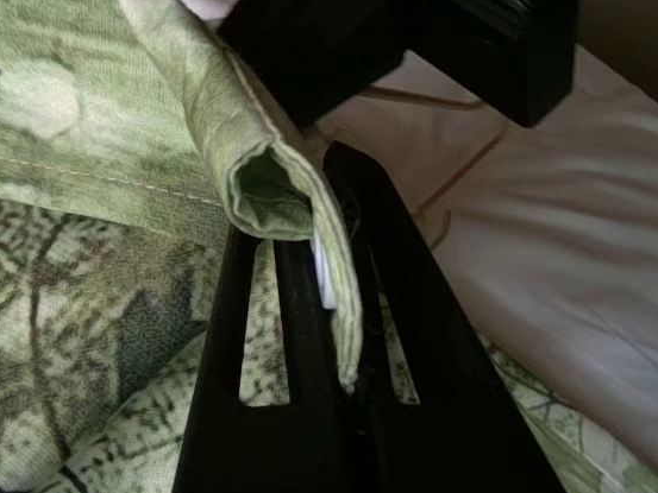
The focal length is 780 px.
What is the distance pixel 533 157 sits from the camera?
1.649ft

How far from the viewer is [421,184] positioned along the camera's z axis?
1.578 feet

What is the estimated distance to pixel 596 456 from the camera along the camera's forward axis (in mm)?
400

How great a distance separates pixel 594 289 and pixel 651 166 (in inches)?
4.35

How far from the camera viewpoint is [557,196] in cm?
48.8

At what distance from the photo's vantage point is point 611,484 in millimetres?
395

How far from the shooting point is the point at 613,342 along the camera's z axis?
44.5cm

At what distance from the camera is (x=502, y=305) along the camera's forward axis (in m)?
0.446

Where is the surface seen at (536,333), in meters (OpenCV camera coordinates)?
(0.111, 0.047, 0.440)

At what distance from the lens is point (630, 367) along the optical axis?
43.8 cm

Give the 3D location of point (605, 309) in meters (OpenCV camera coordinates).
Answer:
(0.152, 0.035, 0.454)

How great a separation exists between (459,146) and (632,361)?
0.161 meters

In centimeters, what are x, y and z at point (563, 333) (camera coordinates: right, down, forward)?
(12.6, 4.7, 44.3)

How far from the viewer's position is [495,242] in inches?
18.29
